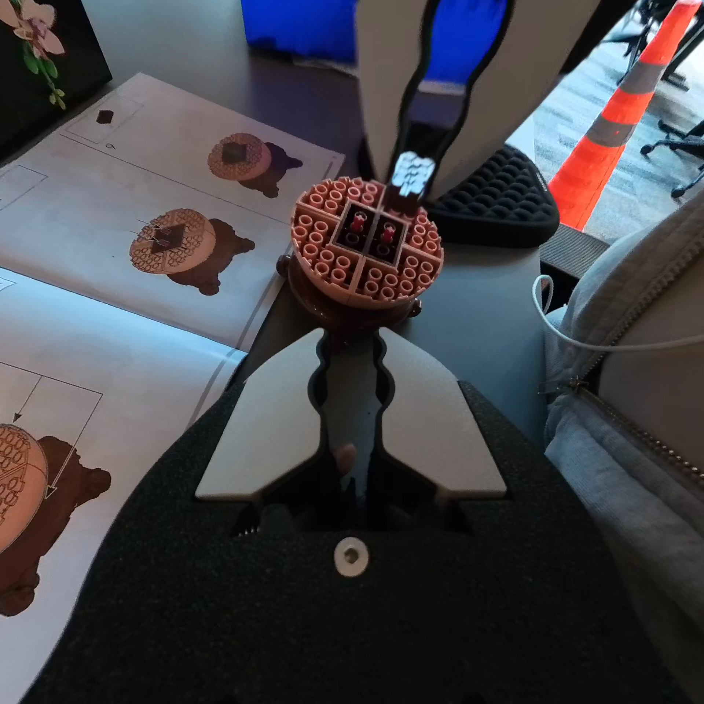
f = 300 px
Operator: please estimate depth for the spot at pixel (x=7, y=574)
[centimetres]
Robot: 11.1 centimetres
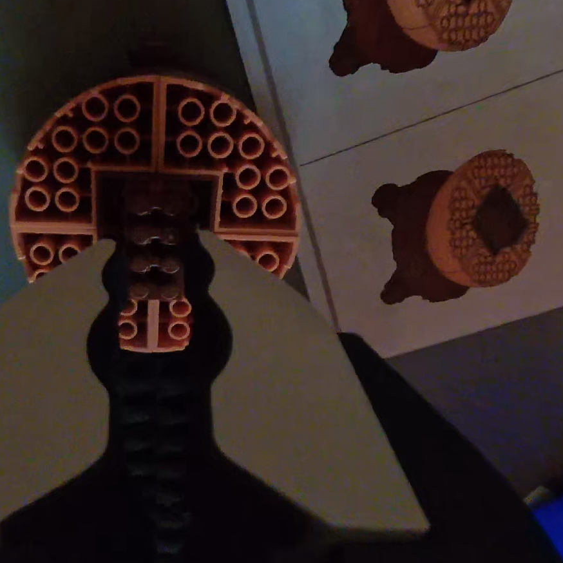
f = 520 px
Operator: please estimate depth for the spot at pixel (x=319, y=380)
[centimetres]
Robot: 8.7 centimetres
